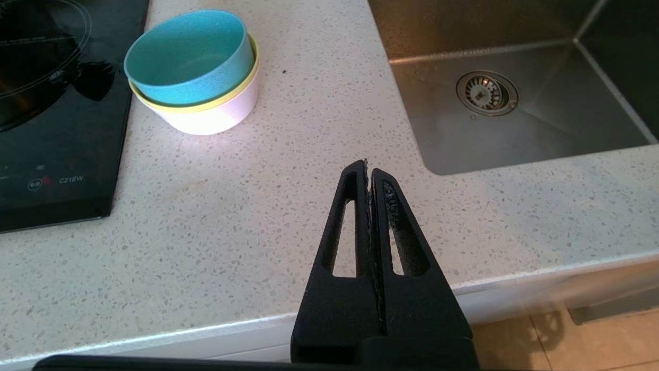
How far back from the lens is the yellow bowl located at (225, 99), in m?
0.324 metres

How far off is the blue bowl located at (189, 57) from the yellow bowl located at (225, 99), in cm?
7.7 centimetres

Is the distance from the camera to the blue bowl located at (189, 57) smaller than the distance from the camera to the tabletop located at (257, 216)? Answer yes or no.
no

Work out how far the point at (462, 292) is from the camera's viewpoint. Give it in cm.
28.7 centimetres

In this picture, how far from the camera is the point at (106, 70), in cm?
40.0 centimetres

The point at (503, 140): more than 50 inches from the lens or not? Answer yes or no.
no

